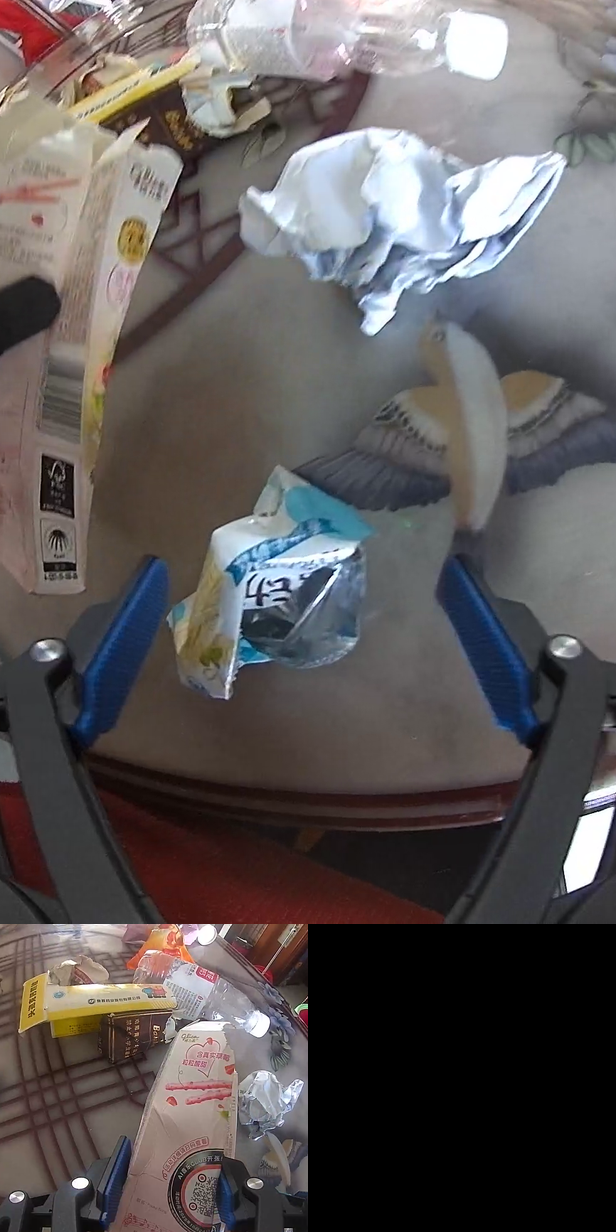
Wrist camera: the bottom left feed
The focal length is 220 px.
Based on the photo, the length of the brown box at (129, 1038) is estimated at 6.1 cm.
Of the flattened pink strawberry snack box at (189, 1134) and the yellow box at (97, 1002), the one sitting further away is the yellow box.
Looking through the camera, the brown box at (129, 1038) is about 18.7 cm away.
